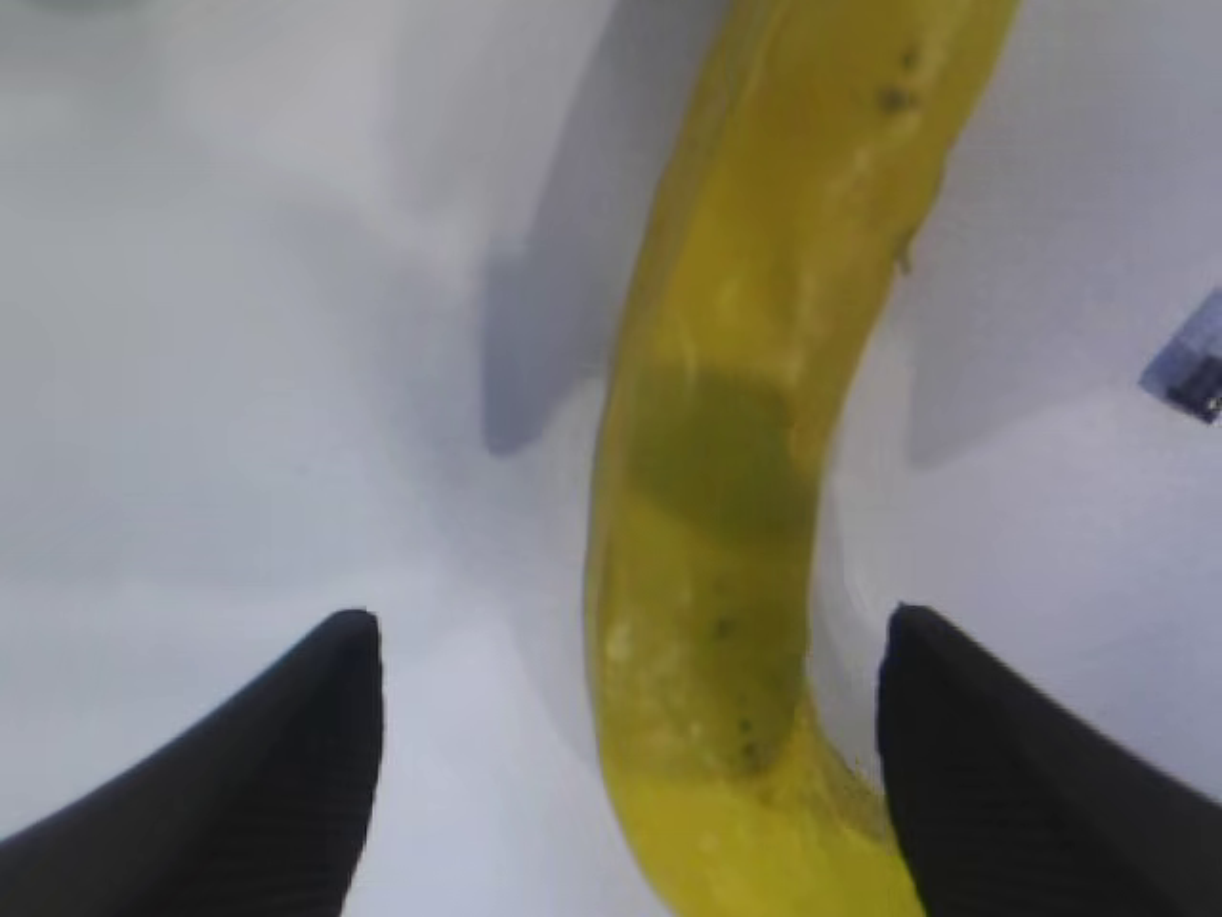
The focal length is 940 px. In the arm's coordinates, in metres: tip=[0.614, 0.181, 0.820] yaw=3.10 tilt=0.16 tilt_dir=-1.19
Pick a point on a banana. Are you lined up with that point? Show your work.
Banana: pixel (829, 113)
Where the gripper would land: (631, 657)
Error right in the image ≈ 0.022 m
Error up in the image ≈ 0.069 m
Image right, in the arm's axes = (cos(yaw), sin(yaw)) = (cos(3.10), sin(3.10)) = (-0.999, 0.042)
Image up, in the arm's axes = (-sin(yaw), cos(yaw)) = (-0.042, -0.999)
Move = error right · image right + error up · image up = 0.022 · (-0.999, 0.042) + 0.069 · (-0.042, -0.999) = (-0.025, -0.068) m
New position = tip + move = (0.614, 0.181) + (-0.025, -0.068) = (0.589, 0.113) m
Length of the move = √((-0.025)² + (-0.068)²) = 0.072 m
Lined up (within 0.02 m)? 0.072 ≥ 0.02, so no
